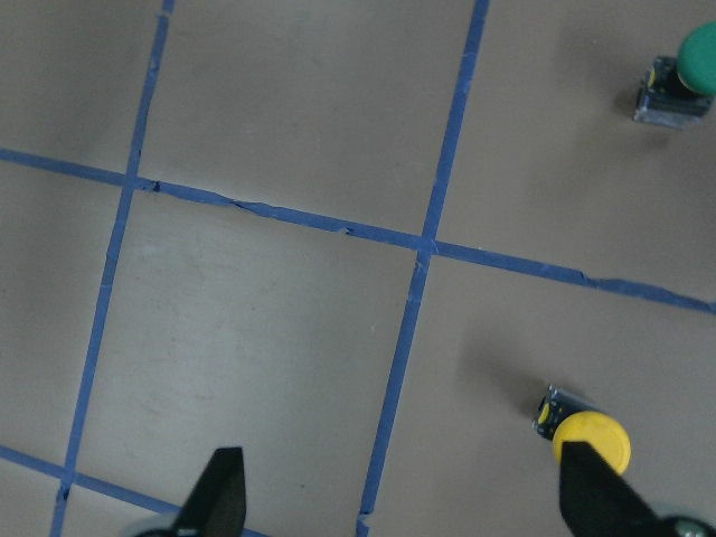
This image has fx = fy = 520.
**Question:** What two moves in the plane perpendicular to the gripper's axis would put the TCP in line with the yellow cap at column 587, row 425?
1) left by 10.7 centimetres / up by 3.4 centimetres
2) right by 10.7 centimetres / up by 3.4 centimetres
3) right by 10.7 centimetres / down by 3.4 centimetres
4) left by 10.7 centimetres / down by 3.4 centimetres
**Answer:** 3

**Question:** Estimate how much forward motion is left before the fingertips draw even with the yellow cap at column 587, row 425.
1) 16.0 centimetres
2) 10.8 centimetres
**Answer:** 2

